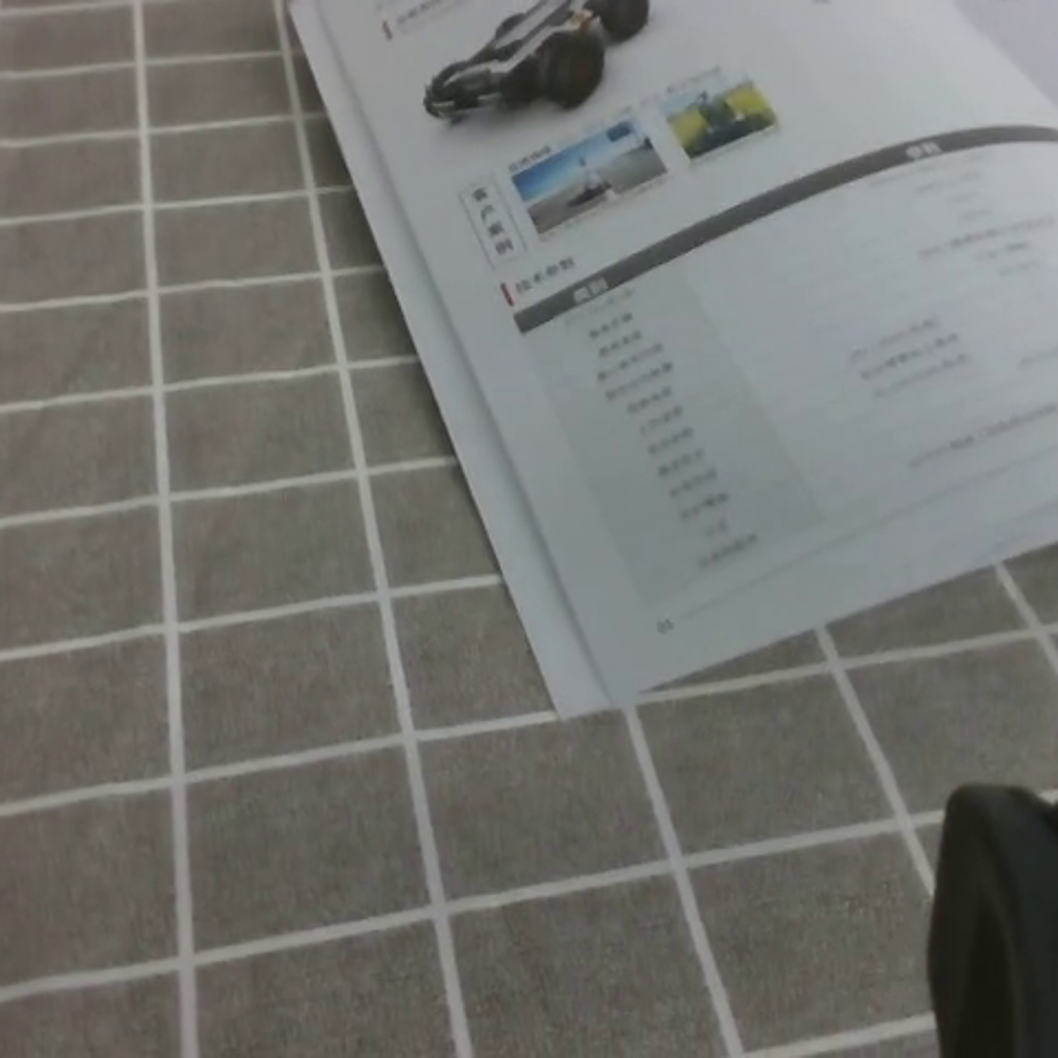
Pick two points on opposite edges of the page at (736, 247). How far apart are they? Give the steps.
Physical size ≈ 17.9 cm
Endpoints: (469, 362), (1057, 110)
Size in pixels = √((1057 - 469)² + (362 - 110)²) = 640 px
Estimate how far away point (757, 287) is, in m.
0.331
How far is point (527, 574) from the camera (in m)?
0.303
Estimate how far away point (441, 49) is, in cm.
40.6
